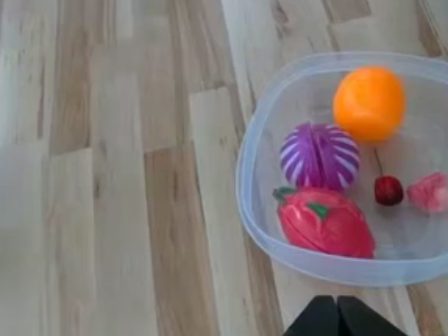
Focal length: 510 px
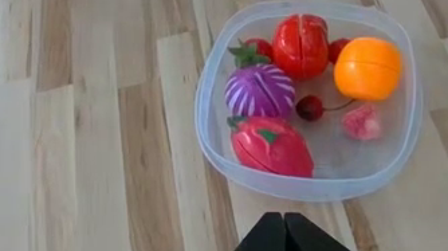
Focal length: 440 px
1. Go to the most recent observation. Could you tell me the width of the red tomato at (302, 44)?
Around 0.047 meters
